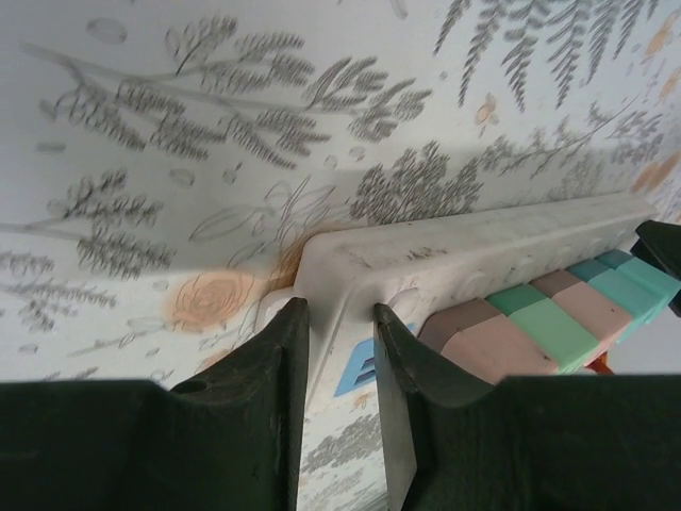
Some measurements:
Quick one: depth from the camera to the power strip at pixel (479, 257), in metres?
The camera is 0.171m from the power strip at pixel (479, 257).
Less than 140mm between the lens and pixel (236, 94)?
yes
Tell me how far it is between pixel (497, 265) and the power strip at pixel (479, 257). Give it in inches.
Approximately 0.8in.
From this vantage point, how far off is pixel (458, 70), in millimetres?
The depth is 143mm.
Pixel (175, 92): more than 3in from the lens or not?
yes
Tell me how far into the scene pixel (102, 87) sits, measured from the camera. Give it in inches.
3.4in or so.
